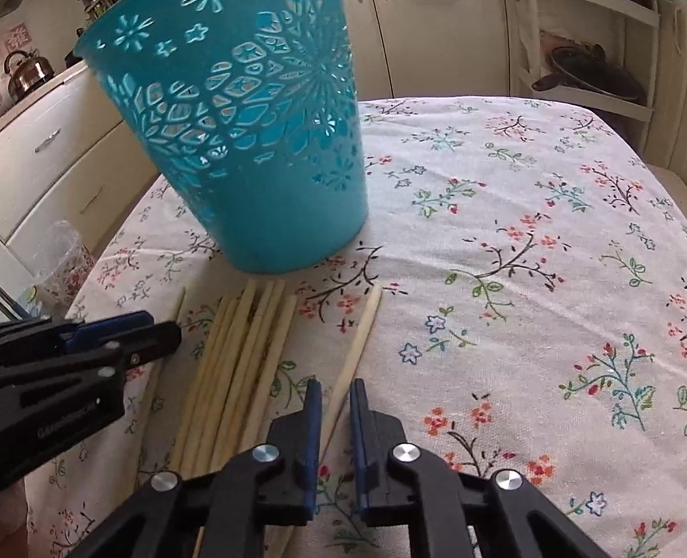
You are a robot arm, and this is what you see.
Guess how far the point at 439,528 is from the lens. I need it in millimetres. I'd say 50 millimetres.
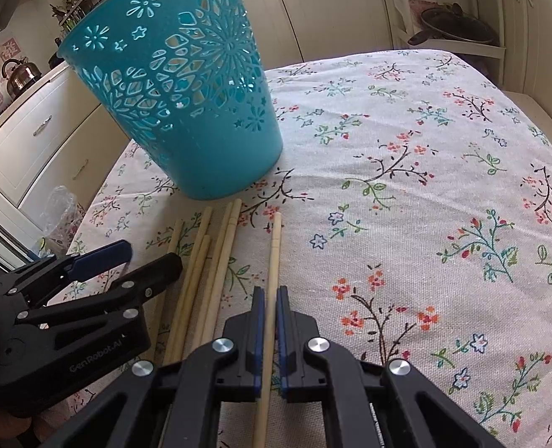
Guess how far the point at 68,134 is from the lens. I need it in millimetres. I'd say 946 millimetres.
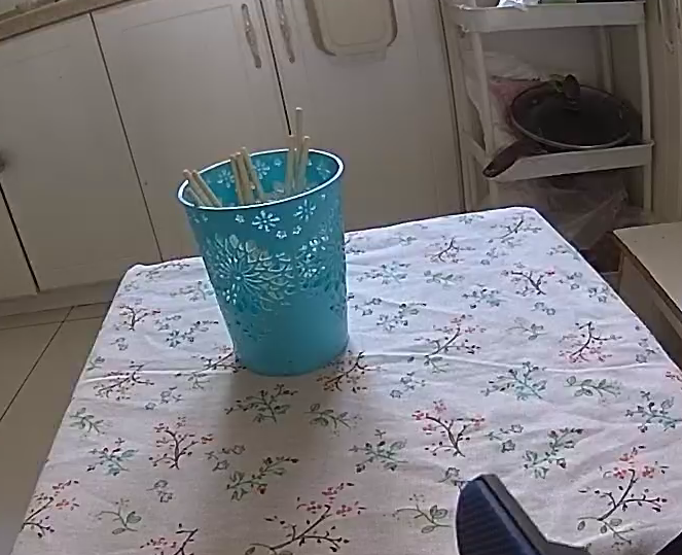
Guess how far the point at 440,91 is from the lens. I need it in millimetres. I'd say 1325 millimetres.
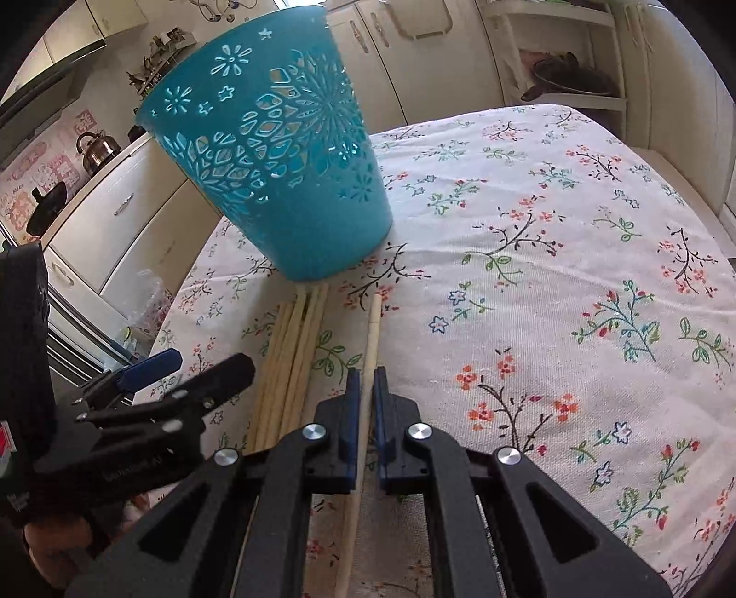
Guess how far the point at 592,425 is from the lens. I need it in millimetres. I'd say 78 millimetres.
